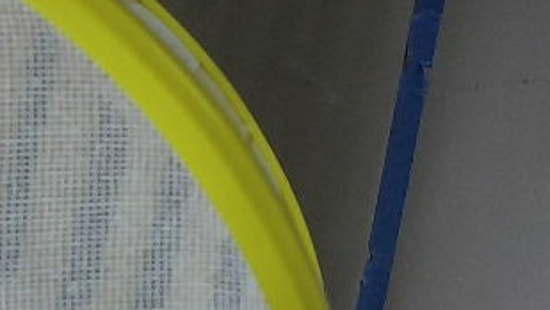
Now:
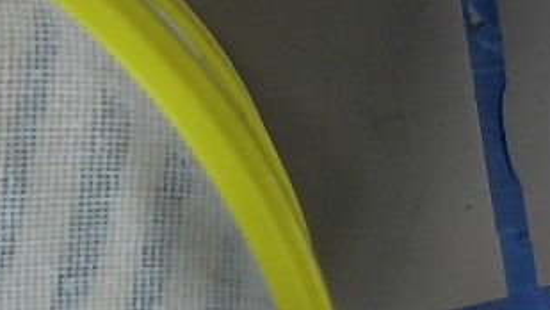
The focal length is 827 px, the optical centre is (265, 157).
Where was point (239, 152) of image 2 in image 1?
moved
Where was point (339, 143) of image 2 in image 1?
out of view
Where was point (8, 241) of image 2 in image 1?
moved
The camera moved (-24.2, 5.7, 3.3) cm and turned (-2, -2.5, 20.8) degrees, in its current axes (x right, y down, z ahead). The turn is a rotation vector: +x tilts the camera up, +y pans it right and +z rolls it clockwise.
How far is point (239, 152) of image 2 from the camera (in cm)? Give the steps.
Match in image 1: it moved, so can't triangulate
Depth by eye ≈ 11.2 cm
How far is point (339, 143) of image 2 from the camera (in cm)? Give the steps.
Match in image 1: out of view, so can't triangulate
Depth by eye ≈ 24.2 cm
